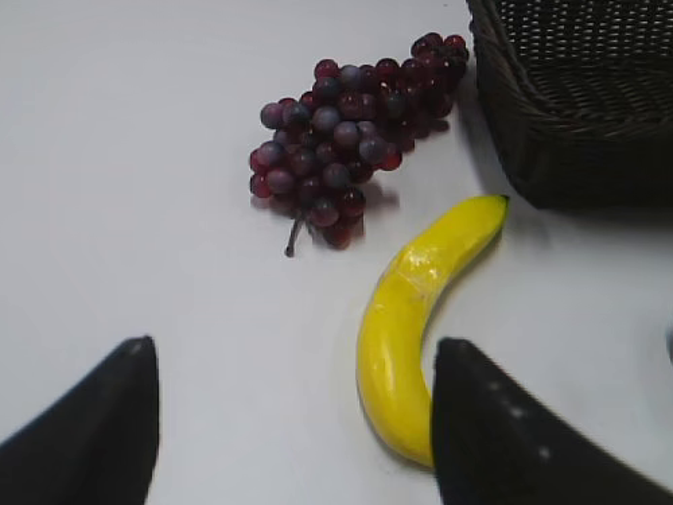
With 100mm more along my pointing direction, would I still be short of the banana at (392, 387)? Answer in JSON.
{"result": true}

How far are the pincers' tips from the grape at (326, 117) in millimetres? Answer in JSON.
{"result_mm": 331}

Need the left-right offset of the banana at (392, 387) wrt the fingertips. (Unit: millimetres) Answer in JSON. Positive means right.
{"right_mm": 53}

